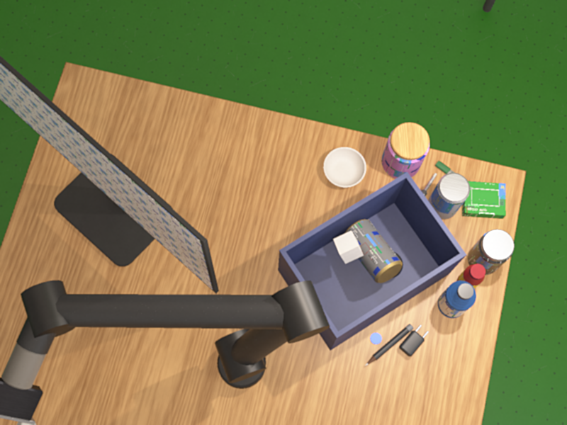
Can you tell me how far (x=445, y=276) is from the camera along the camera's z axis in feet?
6.109

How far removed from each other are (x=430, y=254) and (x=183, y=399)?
595mm

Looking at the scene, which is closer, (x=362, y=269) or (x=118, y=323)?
(x=118, y=323)

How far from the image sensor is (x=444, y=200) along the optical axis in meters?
1.792

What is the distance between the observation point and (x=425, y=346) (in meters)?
1.821

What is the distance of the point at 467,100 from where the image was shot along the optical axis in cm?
274.3

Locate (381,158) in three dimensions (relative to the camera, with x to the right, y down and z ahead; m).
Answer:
(0.214, -0.118, 1.930)

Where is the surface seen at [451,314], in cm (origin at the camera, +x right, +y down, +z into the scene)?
(34.2, 20.7, 180.1)

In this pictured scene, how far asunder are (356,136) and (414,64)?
908 millimetres

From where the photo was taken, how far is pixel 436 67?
9.099ft

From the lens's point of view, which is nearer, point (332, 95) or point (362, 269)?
point (362, 269)

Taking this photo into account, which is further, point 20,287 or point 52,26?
point 52,26

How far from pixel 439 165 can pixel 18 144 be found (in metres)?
1.360

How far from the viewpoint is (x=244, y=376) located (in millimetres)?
1653

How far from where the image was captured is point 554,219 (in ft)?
8.654

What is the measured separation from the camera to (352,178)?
1.918m

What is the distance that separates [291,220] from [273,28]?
1088 millimetres
